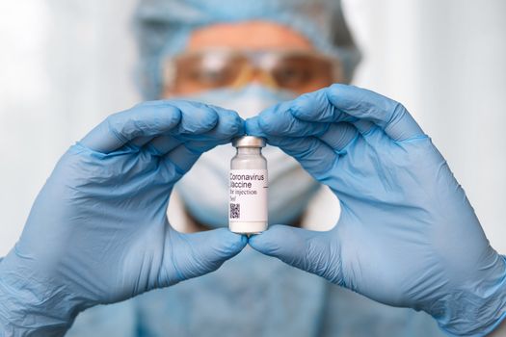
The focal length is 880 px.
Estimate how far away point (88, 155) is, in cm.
40.4
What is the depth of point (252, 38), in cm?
56.8
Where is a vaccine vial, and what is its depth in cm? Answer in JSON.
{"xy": [248, 187], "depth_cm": 38.8}
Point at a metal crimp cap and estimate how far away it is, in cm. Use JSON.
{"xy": [249, 142], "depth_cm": 39.9}
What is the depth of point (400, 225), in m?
0.416
